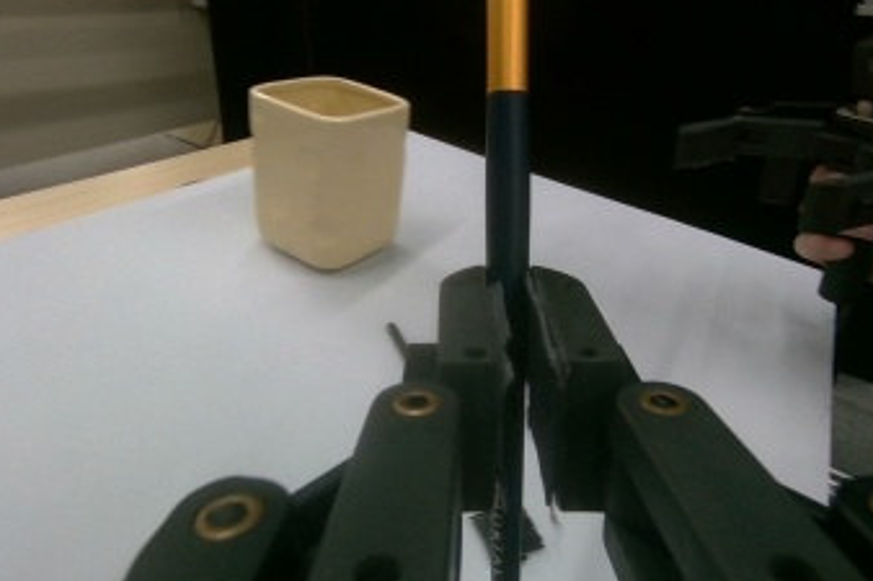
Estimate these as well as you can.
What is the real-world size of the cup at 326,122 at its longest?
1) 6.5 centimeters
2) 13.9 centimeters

2) 13.9 centimeters

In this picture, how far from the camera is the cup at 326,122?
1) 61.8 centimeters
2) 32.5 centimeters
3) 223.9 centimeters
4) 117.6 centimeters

2) 32.5 centimeters

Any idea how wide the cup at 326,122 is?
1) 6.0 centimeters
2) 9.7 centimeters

2) 9.7 centimeters

